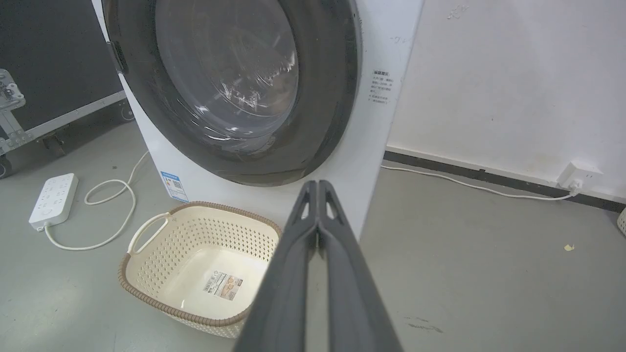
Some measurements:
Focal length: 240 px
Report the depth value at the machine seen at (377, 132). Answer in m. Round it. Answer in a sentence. The camera is separated from the machine seen at (377, 132) by 0.40 m.
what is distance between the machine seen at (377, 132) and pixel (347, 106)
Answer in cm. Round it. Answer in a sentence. The 3D distance between the machine seen at (377, 132) and pixel (347, 106) comes to 9 cm.
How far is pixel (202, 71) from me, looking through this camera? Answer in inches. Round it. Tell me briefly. The depth of pixel (202, 71) is 20 in.
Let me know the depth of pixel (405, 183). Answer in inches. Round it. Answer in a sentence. From the viewpoint of this photo, pixel (405, 183) is 37 in away.
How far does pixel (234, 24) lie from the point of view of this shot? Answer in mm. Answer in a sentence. In this image, the depth of pixel (234, 24) is roughly 416 mm.
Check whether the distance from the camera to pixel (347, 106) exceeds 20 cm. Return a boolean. True
